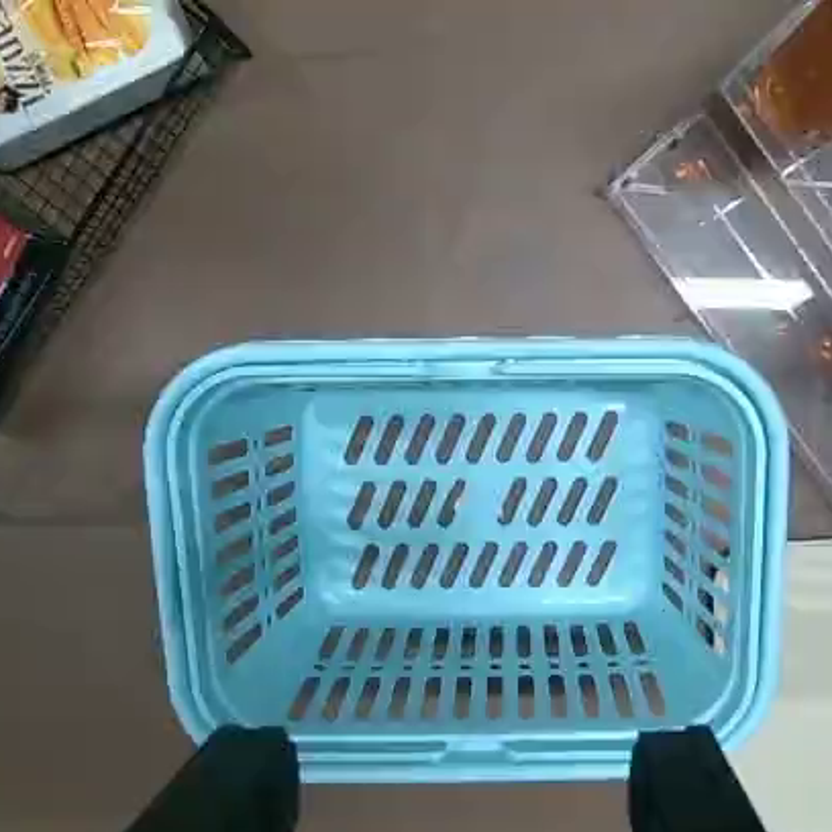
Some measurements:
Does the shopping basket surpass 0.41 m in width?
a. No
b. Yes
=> a
